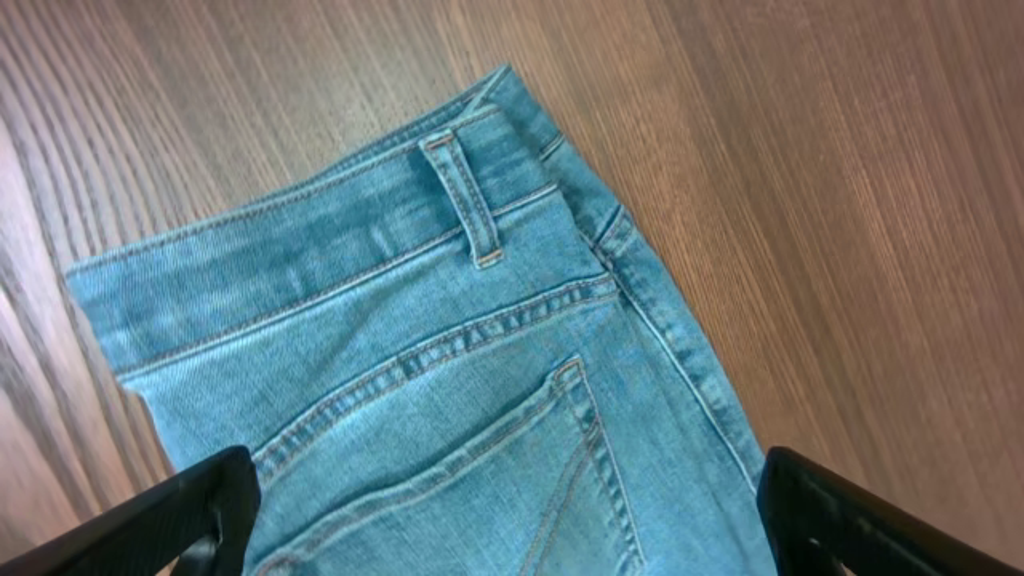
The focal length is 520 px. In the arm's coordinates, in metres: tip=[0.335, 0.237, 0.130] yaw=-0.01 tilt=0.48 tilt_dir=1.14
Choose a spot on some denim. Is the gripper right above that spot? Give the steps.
Denim: pixel (413, 327)
Spot straight below the gripper: (446, 364)
Error right in the image ≈ -0.014 m
Error up in the image ≈ 0.016 m
Image right, in the arm's axes = (cos(yaw), sin(yaw)) = (cos(-0.01), sin(-0.01)) = (1.000, -0.010)
Image up, in the arm's axes = (-sin(yaw), cos(yaw)) = (0.010, 1.000)
Move = error right × image right + error up × image up = -0.014 × (1.000, -0.010) + 0.016 × (0.010, 1.000) = (-0.014, 0.016) m
New position = tip + move = (0.335, 0.237) + (-0.014, 0.016) = (0.321, 0.253) m
Distance to move = √((-0.014)² + 0.016²) = 0.021 m
Lined up (within 0.02 m)? 0.021 ≥ 0.02, so no
